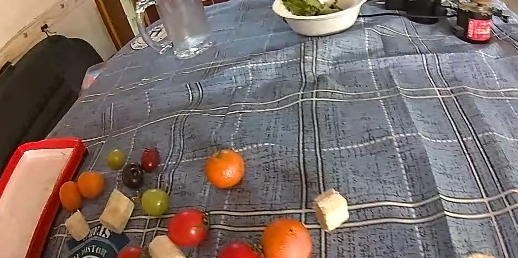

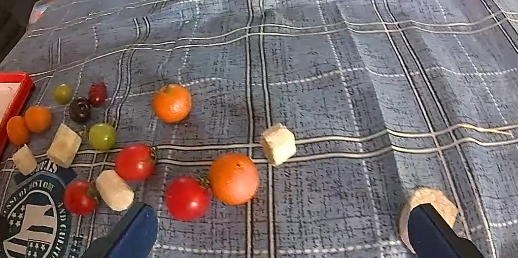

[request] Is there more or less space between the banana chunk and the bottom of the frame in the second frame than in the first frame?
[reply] more
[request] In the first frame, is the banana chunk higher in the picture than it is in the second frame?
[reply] no
